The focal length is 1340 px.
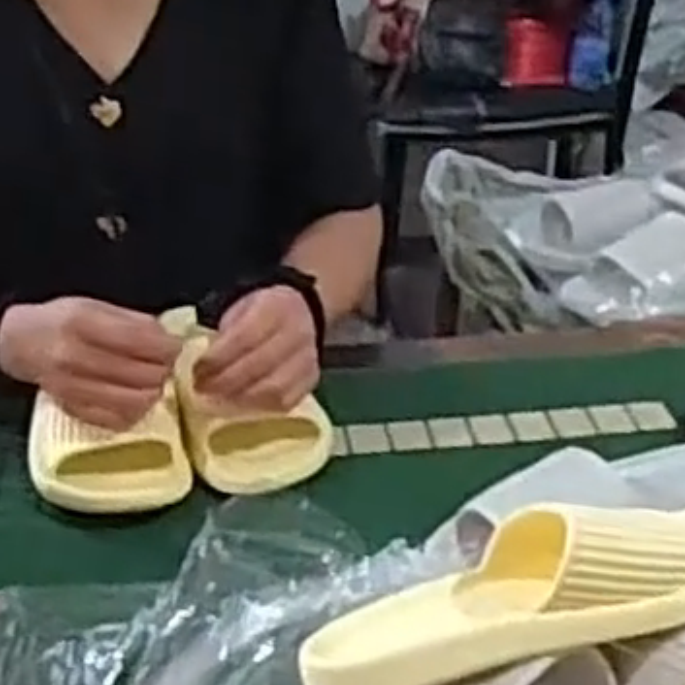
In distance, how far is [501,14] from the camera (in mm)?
2564

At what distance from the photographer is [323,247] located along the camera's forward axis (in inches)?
44.94

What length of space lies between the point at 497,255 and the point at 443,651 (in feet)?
2.246

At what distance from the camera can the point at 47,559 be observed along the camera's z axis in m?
0.891

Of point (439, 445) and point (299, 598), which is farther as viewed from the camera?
point (439, 445)

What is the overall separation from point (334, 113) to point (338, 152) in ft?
0.108

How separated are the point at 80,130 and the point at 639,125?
190.6 cm

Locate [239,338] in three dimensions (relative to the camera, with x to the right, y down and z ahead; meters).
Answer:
(-0.069, -0.003, 0.890)

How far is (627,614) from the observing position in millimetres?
669

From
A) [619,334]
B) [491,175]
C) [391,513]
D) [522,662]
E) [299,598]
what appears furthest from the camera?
[491,175]

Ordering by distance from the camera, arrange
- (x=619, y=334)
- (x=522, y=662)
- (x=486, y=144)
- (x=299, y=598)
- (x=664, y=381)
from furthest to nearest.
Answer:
(x=486, y=144) > (x=619, y=334) > (x=664, y=381) > (x=299, y=598) > (x=522, y=662)

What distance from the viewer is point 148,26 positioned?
1062 mm

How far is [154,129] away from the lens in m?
1.068

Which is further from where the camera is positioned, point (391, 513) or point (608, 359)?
point (608, 359)

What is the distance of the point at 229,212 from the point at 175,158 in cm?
6.6

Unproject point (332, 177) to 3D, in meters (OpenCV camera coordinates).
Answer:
(-0.008, -0.142, 1.151)

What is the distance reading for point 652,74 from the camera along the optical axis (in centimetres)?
276.9

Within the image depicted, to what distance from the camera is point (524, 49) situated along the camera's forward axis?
2.585 m

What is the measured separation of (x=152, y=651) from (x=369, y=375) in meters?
0.343

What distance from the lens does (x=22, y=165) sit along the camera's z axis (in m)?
1.076

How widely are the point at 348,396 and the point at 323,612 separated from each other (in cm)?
27.1

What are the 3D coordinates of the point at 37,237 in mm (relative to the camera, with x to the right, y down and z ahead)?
(-246, -84, 1077)
